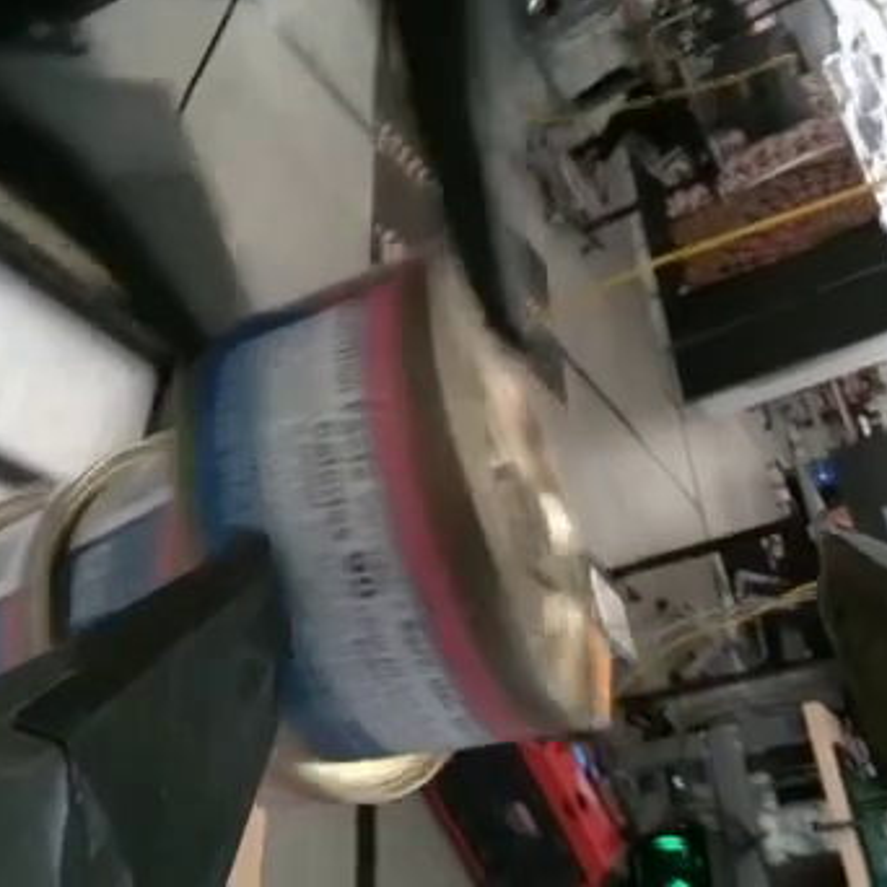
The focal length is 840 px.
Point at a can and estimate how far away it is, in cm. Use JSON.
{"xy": [361, 444], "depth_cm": 11.2}
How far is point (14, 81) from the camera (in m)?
0.12
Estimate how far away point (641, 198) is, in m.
5.12
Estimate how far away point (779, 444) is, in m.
5.66
